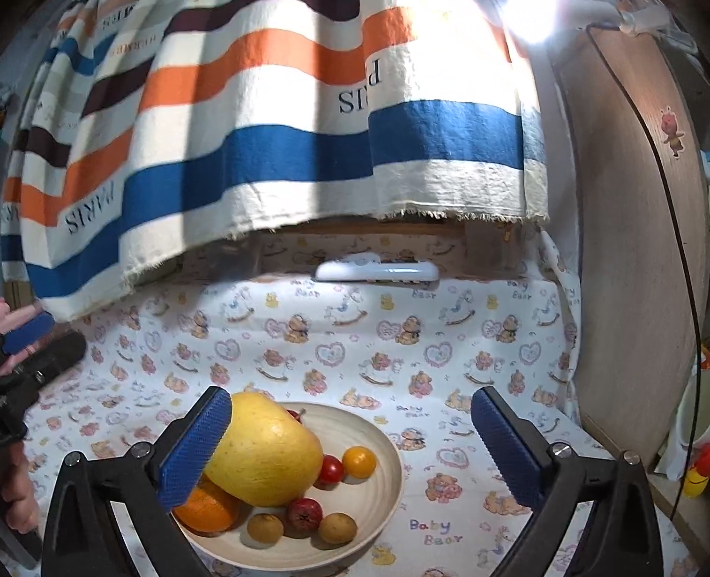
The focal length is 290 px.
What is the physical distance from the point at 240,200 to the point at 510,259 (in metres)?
0.317

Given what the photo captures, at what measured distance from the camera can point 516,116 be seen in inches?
8.78

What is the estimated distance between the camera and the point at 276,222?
0.911ft

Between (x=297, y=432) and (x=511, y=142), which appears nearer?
(x=297, y=432)

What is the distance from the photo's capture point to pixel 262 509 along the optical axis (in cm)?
15.9

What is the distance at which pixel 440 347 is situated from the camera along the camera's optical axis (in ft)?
1.097

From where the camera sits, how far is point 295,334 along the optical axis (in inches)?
13.02

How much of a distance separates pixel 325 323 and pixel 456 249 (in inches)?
9.36

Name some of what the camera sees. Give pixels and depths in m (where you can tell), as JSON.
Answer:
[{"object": "cup", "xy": [702, 410]}, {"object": "big yellow pomelo", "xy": [268, 457], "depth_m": 0.142}, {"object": "cream bowl", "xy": [381, 485], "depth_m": 0.186}, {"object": "wooden panel", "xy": [634, 270]}]

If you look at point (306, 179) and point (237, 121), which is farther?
point (306, 179)

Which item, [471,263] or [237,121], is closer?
[237,121]

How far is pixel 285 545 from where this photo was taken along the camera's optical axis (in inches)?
5.05

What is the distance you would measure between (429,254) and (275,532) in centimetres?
39.8

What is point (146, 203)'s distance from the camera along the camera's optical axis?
23.8cm

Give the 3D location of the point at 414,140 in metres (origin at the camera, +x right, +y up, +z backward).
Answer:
(0.055, 0.140, -0.242)

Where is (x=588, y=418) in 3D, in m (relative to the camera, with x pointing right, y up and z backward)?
(0.291, -0.156, -0.241)

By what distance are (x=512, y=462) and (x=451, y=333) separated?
0.900 feet

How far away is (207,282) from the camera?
0.348m
